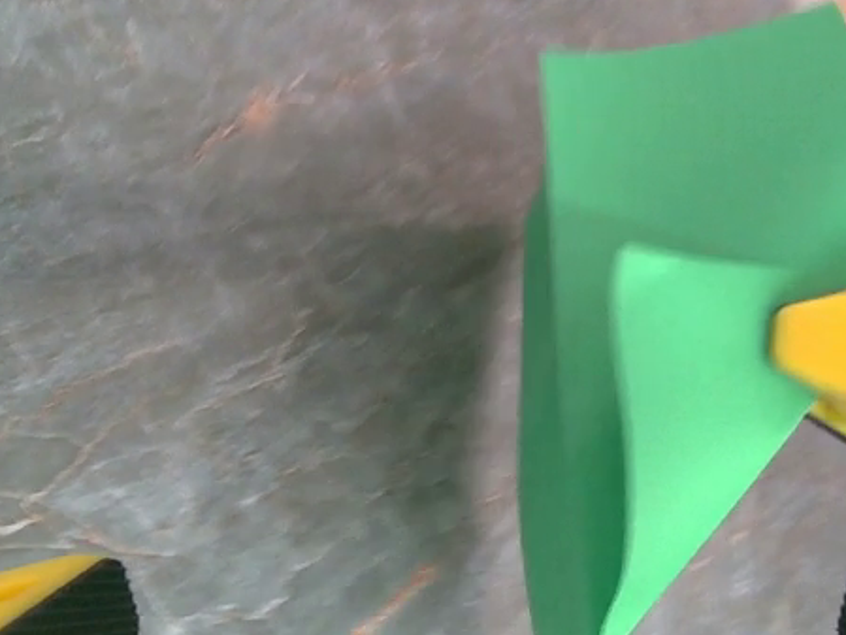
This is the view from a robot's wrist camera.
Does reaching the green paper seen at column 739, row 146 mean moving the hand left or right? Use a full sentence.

The side of the gripper that the green paper seen at column 739, row 146 is on is the right.

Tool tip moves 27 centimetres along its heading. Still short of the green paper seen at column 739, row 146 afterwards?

no

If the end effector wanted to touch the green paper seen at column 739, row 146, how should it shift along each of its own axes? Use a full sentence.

The fingertips will meet the green paper seen at column 739, row 146 after a gripper-frame move of 6.7 centimetres right, 2.7 centimetres up and 12.9 centimetres forward.

